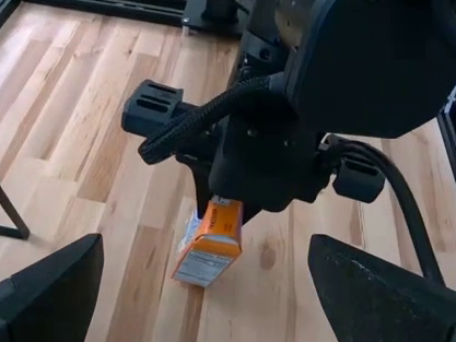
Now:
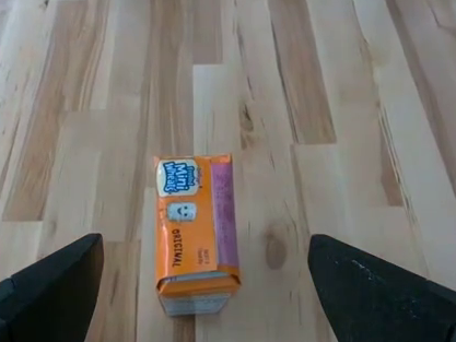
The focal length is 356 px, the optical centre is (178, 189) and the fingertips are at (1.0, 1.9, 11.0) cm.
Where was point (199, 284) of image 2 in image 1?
[220, 244]
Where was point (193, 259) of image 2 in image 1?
[221, 227]
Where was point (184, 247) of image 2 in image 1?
[218, 219]
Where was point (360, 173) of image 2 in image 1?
[335, 218]
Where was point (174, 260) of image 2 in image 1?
[210, 225]
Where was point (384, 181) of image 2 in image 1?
[351, 227]
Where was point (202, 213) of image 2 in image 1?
[233, 204]
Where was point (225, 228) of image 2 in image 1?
[243, 216]
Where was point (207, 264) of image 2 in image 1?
[228, 232]
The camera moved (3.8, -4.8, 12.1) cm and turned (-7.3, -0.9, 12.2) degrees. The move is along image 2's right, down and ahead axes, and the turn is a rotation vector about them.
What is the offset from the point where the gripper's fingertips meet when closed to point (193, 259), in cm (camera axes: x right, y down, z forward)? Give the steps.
Same point in image 1: (221, 227)
Lens distortion: small
Corrected for the turn = (221, 227) rotated by (7.3, 0.9, -12.2) degrees = (229, 171)
Shift in y = 171 - 259 = -88 px
Pixels from centre = 171 - 189 = -18 px
Depth = (focal length * move down - pixels from centre * move ahead) / shift = (356 * (-4.8) - (-18) * 12.1) / (-88) = (-1708.8 - (-217.8)) / (-88) = -1491 / (-88) = 16.9 cm
Right of the camera = (x - centre x) * depth / focal length = (193 - 178) * 16.9 / 356 = 0.7 cm
Down from the camera = (y - centre y) * depth / focal length = (259 - 189) * 16.9 / 356 = 3.3 cm
From the fingertips = (right, down, depth) - fingertips = (0.7, 3.3, 16.9) - (1.0, 1.9, 11.0) = (-0.3, 1.4, 5.9) cm
Between the fingers? no
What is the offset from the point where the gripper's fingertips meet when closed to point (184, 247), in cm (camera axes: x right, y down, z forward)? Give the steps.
Same point in image 1: (218, 219)
Lens distortion: small
Corrected for the turn = (218, 219) rotated by (7.3, 0.9, -12.2) degrees = (224, 164)
Shift in y = 164 - 247 = -83 px
Pixels from centre = 164 - 189 = -25 px
Depth = (focal length * move down - pixels from centre * move ahead) / shift = (356 * (-4.8) - (-25) * 12.1) / (-83) = (-1708.8 - (-302.5)) / (-83) = -1406.3 / (-83) = 16.9 cm
Right of the camera = (x - centre x) * depth / focal length = (184 - 178) * 16.9 / 356 = 0.3 cm
Down from the camera = (y - centre y) * depth / focal length = (247 - 189) * 16.9 / 356 = 2.8 cm
From the fingertips = (right, down, depth) - fingertips = (0.3, 2.8, 16.9) - (1.0, 1.9, 11.0) = (-0.7, 0.9, 5.9) cm
Between the fingers? no
